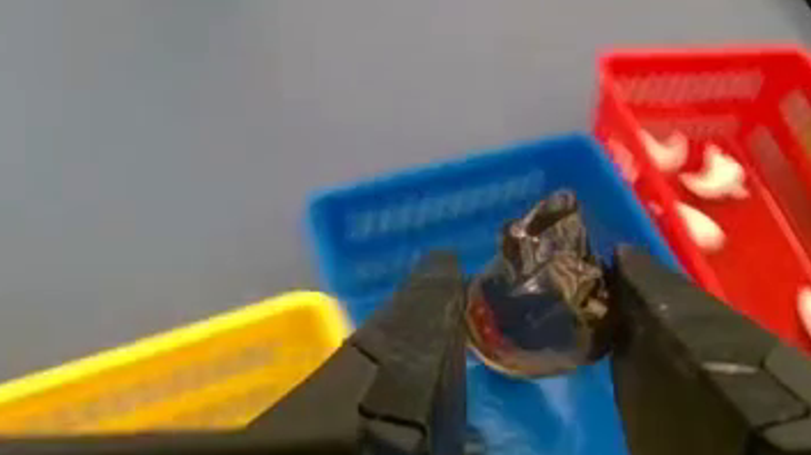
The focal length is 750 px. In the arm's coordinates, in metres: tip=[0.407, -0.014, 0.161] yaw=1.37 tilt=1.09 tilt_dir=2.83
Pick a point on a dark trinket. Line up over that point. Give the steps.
Dark trinket: at (534, 295)
Where the gripper would land: (533, 301)
Error right in the picture ≈ -0.003 m
Error up in the picture ≈ -0.005 m
Picture right, in the arm's axes = (cos(yaw), sin(yaw)) = (cos(1.37), sin(1.37)) = (0.199, 0.980)
Picture up, in the arm's axes = (-sin(yaw), cos(yaw)) = (-0.980, 0.199)
Move = error right × picture right + error up × picture up = -0.003 × (0.199, 0.980) + (-0.005) × (-0.980, 0.199) = (0.004, -0.004) m
Target = tip + move = (0.407, -0.014) + (0.004, -0.004) = (0.411, -0.018) m
Distance to move = √(0.004² + (-0.004)²) = 0.006 m
Lined up to begin with (within 0.02 m)? 0.006 < 0.02, so yes
